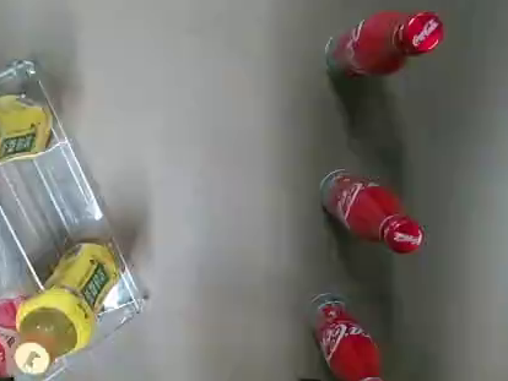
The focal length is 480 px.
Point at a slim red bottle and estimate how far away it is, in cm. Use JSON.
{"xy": [350, 353], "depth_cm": 46.5}
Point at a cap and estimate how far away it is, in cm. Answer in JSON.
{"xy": [421, 34], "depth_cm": 32.8}
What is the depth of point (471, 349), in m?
0.59
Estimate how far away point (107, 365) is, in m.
0.62
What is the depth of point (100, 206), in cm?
56.4
